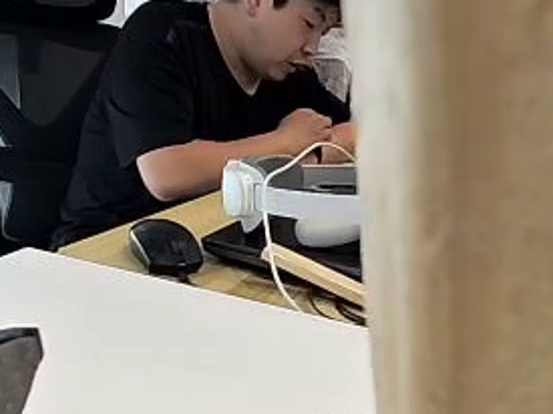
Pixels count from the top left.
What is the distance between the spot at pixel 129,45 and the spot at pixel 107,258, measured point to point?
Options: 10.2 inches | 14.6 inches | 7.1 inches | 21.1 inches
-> 21.1 inches
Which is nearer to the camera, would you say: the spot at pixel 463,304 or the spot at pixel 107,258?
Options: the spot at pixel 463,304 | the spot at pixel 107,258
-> the spot at pixel 463,304
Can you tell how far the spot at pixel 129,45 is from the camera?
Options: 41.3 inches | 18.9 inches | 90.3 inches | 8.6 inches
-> 41.3 inches
